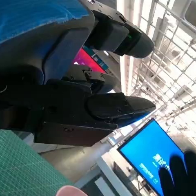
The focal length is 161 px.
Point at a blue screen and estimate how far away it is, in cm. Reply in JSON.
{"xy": [150, 157], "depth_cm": 109.1}
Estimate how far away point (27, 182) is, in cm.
35.2
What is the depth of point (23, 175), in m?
0.354
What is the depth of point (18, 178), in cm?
33.4
